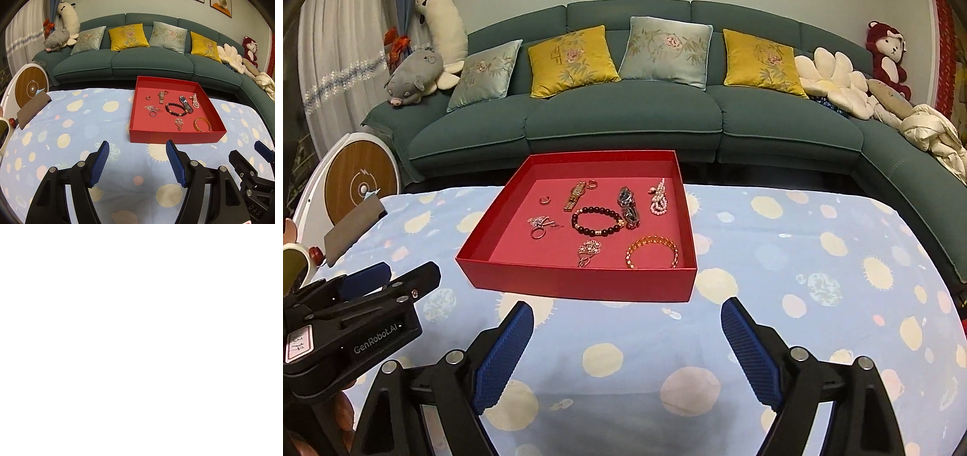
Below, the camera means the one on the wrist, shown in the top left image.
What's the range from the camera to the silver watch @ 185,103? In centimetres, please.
Roughly 32.6 cm from the viewpoint.
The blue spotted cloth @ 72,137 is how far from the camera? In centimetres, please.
23.7 cm or so.
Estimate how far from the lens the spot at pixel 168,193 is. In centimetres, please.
The spot at pixel 168,193 sits about 15.6 cm away.
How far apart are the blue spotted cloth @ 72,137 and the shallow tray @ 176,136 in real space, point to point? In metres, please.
The distance is about 0.255 m.
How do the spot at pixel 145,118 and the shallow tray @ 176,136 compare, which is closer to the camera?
That would be the shallow tray @ 176,136.
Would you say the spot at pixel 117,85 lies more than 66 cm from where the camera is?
Yes
